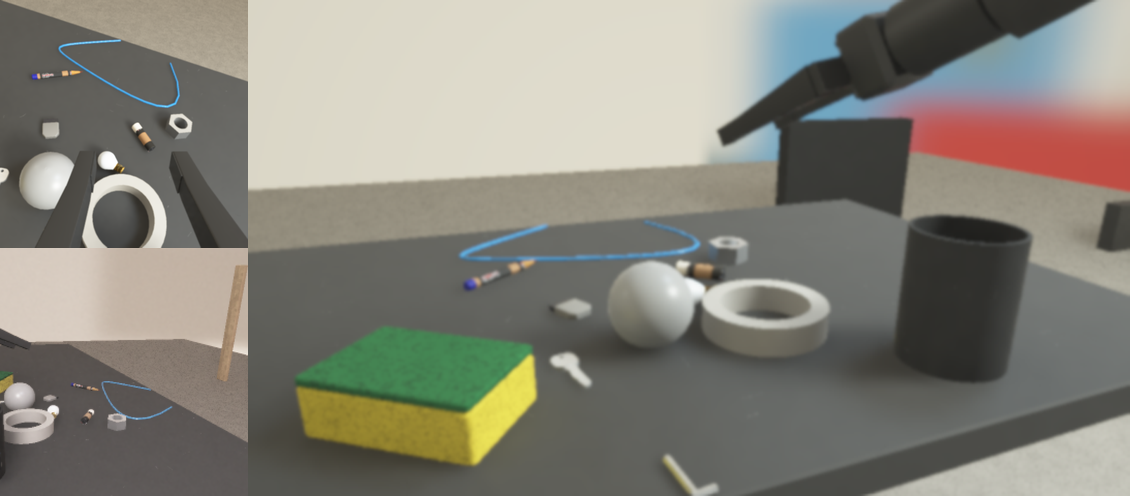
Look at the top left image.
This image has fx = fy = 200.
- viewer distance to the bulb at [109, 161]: 28.1 centimetres.
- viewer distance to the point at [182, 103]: 41.1 centimetres.
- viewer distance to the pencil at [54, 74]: 38.1 centimetres.
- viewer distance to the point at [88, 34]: 49.3 centimetres.
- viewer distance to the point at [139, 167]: 31.0 centimetres.
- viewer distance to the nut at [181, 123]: 36.8 centimetres.
